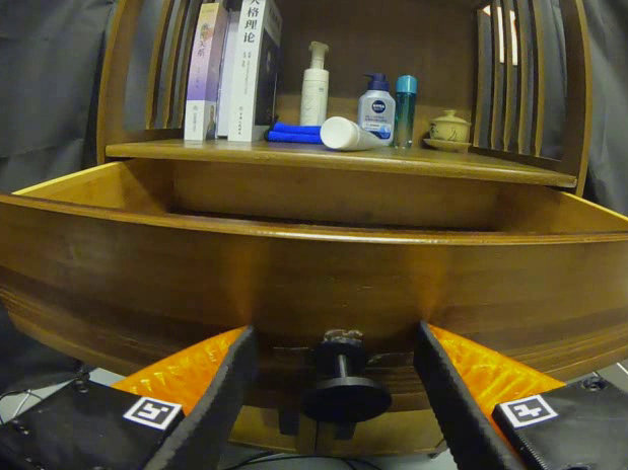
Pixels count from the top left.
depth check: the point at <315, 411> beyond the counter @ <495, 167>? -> No
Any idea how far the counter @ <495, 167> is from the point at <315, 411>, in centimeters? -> 31.4cm
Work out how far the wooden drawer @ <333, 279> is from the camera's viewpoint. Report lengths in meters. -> 0.138m
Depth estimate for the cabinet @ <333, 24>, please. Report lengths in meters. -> 0.530m
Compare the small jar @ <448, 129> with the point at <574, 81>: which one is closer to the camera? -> The point at <574, 81>
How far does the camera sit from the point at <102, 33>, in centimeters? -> 64.7cm
